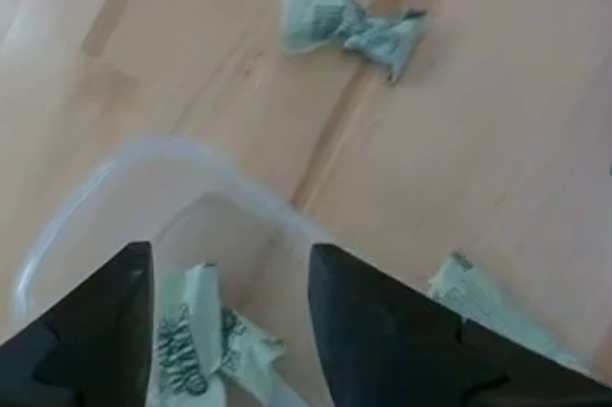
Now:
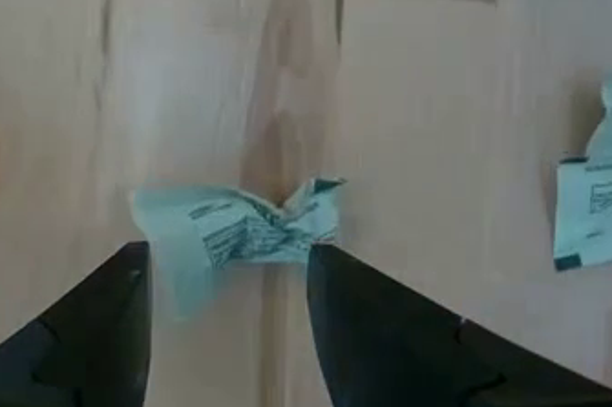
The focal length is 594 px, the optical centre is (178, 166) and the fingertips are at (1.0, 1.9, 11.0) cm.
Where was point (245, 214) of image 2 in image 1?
[346, 4]
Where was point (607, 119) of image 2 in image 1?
out of view
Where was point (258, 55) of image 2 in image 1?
out of view
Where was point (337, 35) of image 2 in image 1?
out of view
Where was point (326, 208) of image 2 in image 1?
[407, 28]
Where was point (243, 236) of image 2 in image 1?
[340, 15]
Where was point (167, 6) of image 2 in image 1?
out of view
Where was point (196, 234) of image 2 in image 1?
[313, 1]
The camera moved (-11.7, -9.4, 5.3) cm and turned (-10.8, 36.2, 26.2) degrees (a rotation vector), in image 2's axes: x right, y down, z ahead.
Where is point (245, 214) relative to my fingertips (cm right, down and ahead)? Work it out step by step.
Match in image 1: (346, 4)
Lens distortion: small
With the camera's turn undone = (346, 4) rotated by (10.8, -36.2, -26.2) degrees = (-169, -114)
Disparity in x = -169 − 245 = -414 px
Pixels from centre = -169 − 178 = -347 px
Depth = (focal length × move right − pixels from centre × move ahead) ÷ disparity = (594 × (-11.7) − (-347) × 5.3) ÷ (-414) = (-6949.8 − (-1839.1)) ÷ (-414) = -5110.7 ÷ (-414) = 12.3 cm
Right of the camera = (x − centre x) × depth ÷ focal length = (245 − 178) × 12.3 ÷ 594 = 1.4 cm
Down from the camera = (y − centre y) × depth ÷ focal length = (214 − 166) × 12.3 ÷ 594 = 1.0 cm
Offset = (right, down, depth) − fingertips = (1.4, 1.0, 12.3) − (1.0, 1.9, 11.0) = (0.4, -0.9, 1.3) cm
Between the fingers? no
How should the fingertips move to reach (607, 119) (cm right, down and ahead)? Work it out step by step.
Match in image 1: out of view, so can't triangulate
Estimated depth ≈ 15.2 cm
Right of the camera = (x − centre x) × depth ÷ focal length = (607 − 178) × 15.2 ÷ 594 = 11.0 cm
Down from the camera = (y − centre y) × depth ÷ focal length = (119 − 166) × 15.2 ÷ 594 = -1.2 cm
Offset = (right, down, depth) − fingertips = (11.0, -1.2, 15.2) − (1.0, 1.9, 11.0) = (10.0, -3.1, 4.2) cm
Between the fingers? no
